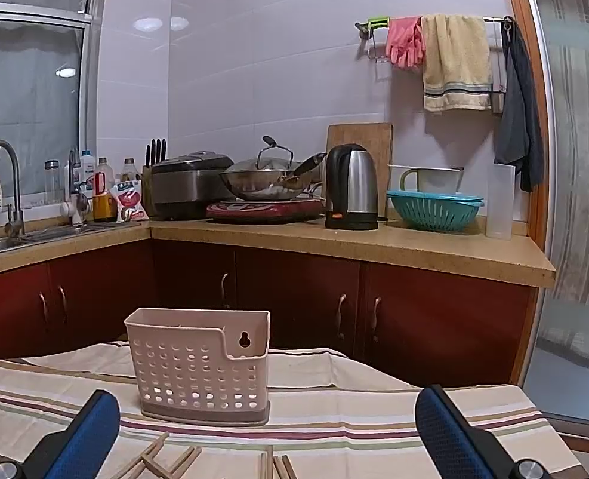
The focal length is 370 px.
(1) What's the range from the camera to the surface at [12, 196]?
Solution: Roughly 46.3 inches
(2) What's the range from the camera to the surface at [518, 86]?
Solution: Roughly 36.7 inches
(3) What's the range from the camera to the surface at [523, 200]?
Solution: Roughly 41.0 inches
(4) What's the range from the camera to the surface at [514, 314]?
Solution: Roughly 24.8 inches
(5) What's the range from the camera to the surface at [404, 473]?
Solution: Roughly 13.7 inches
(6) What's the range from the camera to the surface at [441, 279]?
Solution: Roughly 27.7 inches
